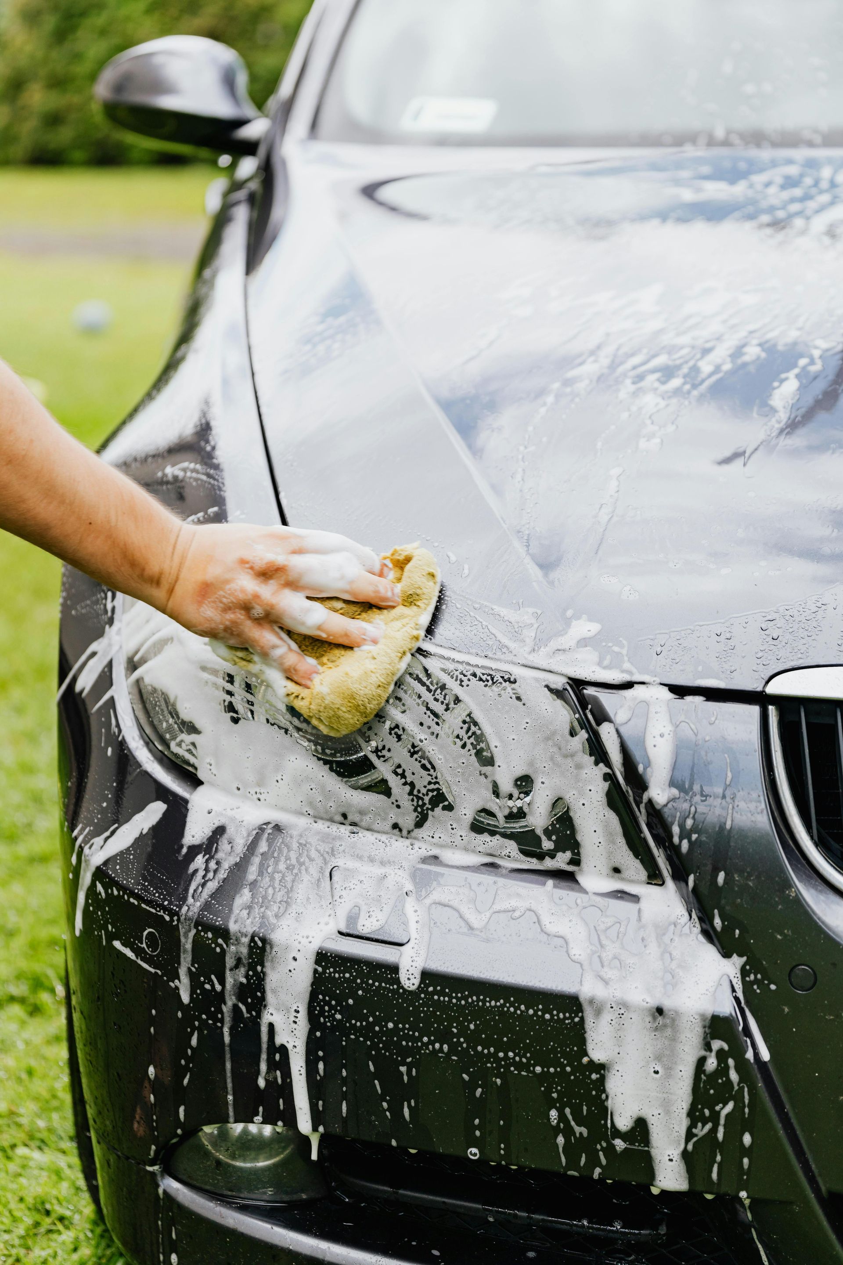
> What depth does the camera see the headlight lens @ <401, 754> at?
1.49 metres
> If you stretched a string from the fog light @ <249, 1163> straight to the side mirror @ <183, 95>, how long would it be?
1.47 metres
> How far from the camera would you say the fog light is?
1.53 metres
> how far away is the yellow sponge @ <373, 666> from the headlight lens @ <401, 754>
0.07 metres
> Give the depth of the spot at <386, 682> relative to the camera.
1.49 metres
> Would you say the side mirror lies more than 1 metre from where the camera is? Write 1 for yes and 0 for no.
1
